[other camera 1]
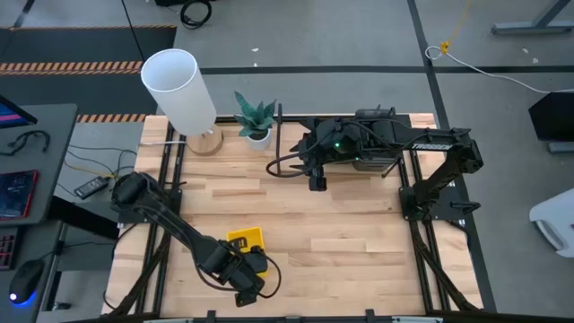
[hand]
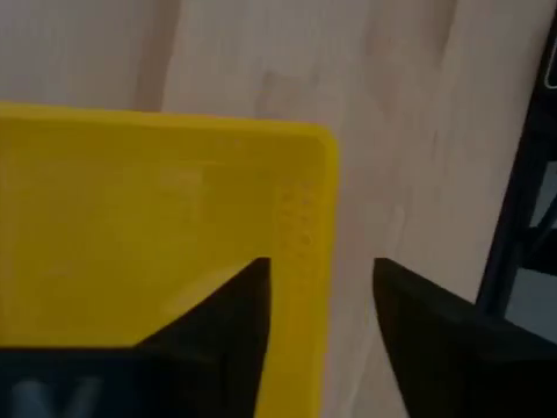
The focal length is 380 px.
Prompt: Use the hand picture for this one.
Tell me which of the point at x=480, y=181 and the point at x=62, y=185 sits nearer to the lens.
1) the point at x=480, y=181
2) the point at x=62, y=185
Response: 2)

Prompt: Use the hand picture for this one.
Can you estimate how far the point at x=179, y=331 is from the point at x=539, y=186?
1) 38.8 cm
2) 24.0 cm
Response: 2)

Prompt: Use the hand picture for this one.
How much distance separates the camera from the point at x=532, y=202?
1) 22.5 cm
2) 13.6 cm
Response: 1)

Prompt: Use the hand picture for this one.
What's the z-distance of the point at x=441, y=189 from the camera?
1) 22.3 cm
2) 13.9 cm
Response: 1)

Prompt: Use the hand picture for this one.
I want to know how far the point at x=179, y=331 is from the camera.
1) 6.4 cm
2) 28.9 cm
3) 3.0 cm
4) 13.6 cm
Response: 1)

